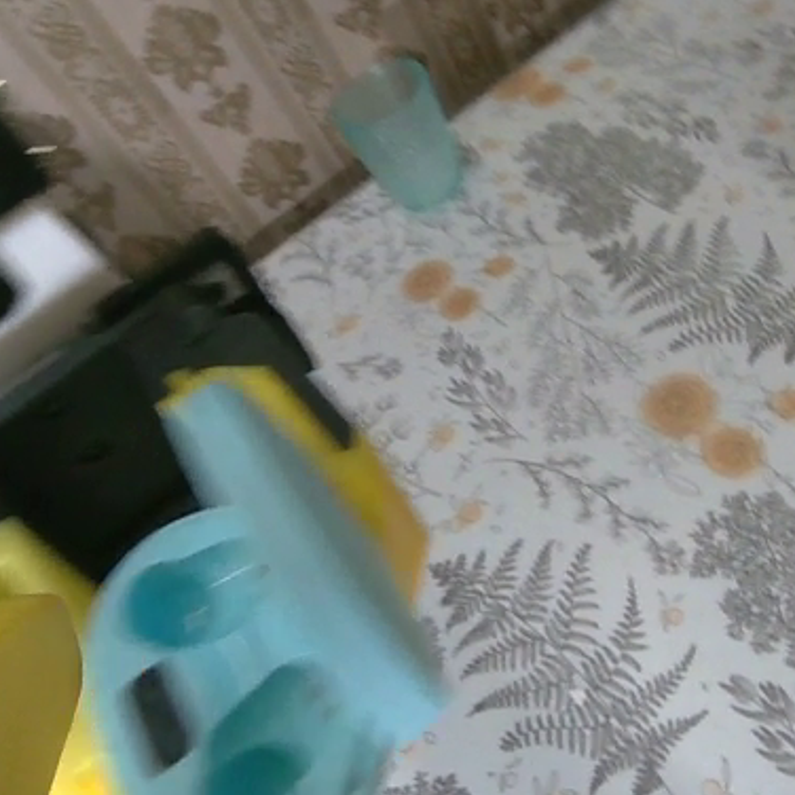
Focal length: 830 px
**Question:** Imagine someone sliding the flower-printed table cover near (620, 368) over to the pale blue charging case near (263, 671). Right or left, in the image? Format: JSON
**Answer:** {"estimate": "left"}

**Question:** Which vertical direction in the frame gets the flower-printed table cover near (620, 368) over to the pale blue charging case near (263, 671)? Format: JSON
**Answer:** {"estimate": "down"}

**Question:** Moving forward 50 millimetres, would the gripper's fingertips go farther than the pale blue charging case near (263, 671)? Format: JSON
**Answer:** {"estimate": true}

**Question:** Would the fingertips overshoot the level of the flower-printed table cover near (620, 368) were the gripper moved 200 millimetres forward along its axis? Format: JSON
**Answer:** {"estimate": false}

